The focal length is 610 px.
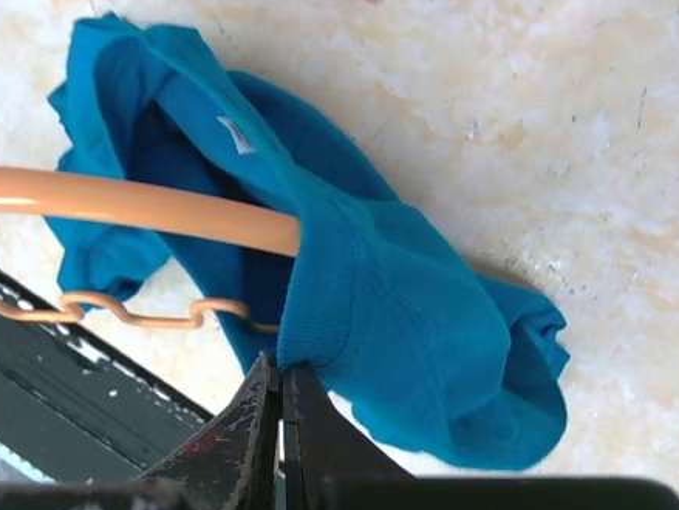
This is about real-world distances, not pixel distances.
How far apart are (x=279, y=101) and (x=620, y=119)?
0.211m

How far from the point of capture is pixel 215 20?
40.2cm

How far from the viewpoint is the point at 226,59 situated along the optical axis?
40.6 centimetres

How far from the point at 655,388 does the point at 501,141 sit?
191 millimetres

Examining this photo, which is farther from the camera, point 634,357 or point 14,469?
point 14,469

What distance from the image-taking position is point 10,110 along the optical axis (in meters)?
0.428

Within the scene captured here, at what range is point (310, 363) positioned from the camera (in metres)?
0.139

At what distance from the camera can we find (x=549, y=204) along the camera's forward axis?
0.397 m

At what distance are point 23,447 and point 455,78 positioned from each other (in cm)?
42.3

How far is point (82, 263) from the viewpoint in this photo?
1.246ft

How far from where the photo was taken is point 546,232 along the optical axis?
0.400 m

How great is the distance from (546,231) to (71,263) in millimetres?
307

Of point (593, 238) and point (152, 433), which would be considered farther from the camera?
point (152, 433)

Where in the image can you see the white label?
(238, 141)

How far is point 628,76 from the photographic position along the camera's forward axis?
0.382 meters

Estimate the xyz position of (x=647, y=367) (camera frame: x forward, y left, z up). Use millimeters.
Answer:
(405, -201, -74)

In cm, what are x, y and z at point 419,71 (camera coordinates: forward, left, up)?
(39.4, -5.1, 11.7)
